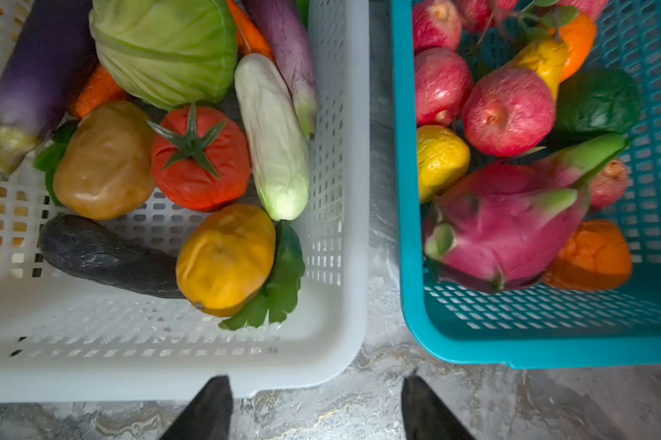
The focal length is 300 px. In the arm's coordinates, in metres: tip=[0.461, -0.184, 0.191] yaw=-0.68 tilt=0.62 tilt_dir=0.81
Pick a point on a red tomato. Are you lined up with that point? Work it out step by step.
Red tomato: pixel (203, 192)
Where the gripper would land if lowered straight down: (306, 339)
Error right in the image ≈ -0.071 m
Error up in the image ≈ 0.089 m
Image right, in the arm's axes = (cos(yaw), sin(yaw)) = (cos(-0.68), sin(-0.68)) = (0.778, -0.629)
Image up, in the arm's axes = (-sin(yaw), cos(yaw)) = (0.629, 0.778)
Move = error right × image right + error up × image up = -0.071 × (0.778, -0.629) + 0.089 × (0.629, 0.778) = (0.001, 0.114) m
New position = tip + move = (0.461, -0.184) + (0.001, 0.114) = (0.462, -0.070) m
Length of the move = √(0.001² + 0.114²) = 0.114 m
Lined up (within 0.02 m)? 0.114 ≥ 0.02, so no
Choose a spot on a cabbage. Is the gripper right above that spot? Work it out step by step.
Cabbage: pixel (162, 23)
Where the gripper would land if lowered straight down: (306, 339)
Error right in the image ≈ -0.092 m
Error up in the image ≈ 0.183 m
Image right, in the arm's axes = (cos(yaw), sin(yaw)) = (cos(-0.68), sin(-0.68)) = (0.778, -0.629)
Image up, in the arm's axes = (-sin(yaw), cos(yaw)) = (0.629, 0.778)
Move = error right × image right + error up × image up = -0.092 × (0.778, -0.629) + 0.183 × (0.629, 0.778) = (0.044, 0.200) m
New position = tip + move = (0.461, -0.184) + (0.044, 0.200) = (0.505, 0.016) m
Length of the move = √(0.044² + 0.200²) = 0.205 m
Lined up (within 0.02 m)? 0.205 ≥ 0.02, so no
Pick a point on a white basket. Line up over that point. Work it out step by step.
White basket: pixel (14, 332)
Where the gripper would land if lowered straight down: (306, 339)
Error right in the image ≈ -0.181 m
Error up in the image ≈ 0.003 m
Image right, in the arm's axes = (cos(yaw), sin(yaw)) = (cos(-0.68), sin(-0.68)) = (0.778, -0.629)
Image up, in the arm's axes = (-sin(yaw), cos(yaw)) = (0.629, 0.778)
Move = error right × image right + error up × image up = -0.181 × (0.778, -0.629) + 0.003 × (0.629, 0.778) = (-0.139, 0.116) m
New position = tip + move = (0.461, -0.184) + (-0.139, 0.116) = (0.322, -0.068) m
Length of the move = √((-0.139)² + 0.116²) = 0.181 m
Lined up already (within 0.02 m)? 0.181 ≥ 0.02, so no
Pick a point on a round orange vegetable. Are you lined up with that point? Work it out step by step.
Round orange vegetable: pixel (592, 266)
Where the gripper would land if lowered straight down: (306, 339)
Error right in the image ≈ 0.221 m
Error up in the image ≈ 0.041 m
Image right, in the arm's axes = (cos(yaw), sin(yaw)) = (cos(-0.68), sin(-0.68)) = (0.778, -0.629)
Image up, in the arm's axes = (-sin(yaw), cos(yaw)) = (0.629, 0.778)
Move = error right × image right + error up × image up = 0.221 × (0.778, -0.629) + 0.041 × (0.629, 0.778) = (0.198, -0.107) m
New position = tip + move = (0.461, -0.184) + (0.198, -0.107) = (0.659, -0.291) m
Length of the move = √(0.198² + (-0.107)²) = 0.225 m
Lined up (within 0.02 m)? 0.225 ≥ 0.02, so no
